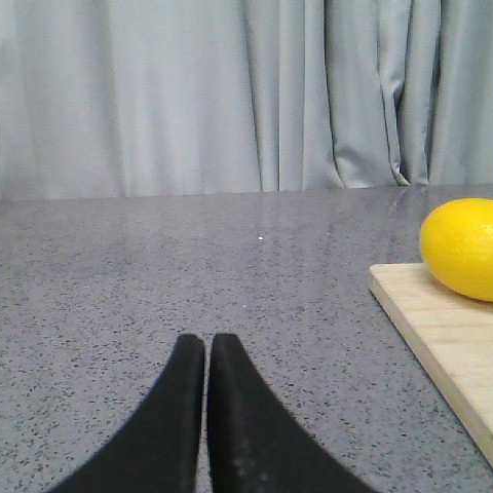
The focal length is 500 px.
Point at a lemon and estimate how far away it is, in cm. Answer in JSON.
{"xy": [478, 241], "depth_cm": 31.0}
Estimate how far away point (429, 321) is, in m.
0.309
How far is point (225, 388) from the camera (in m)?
0.087
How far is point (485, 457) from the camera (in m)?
0.228
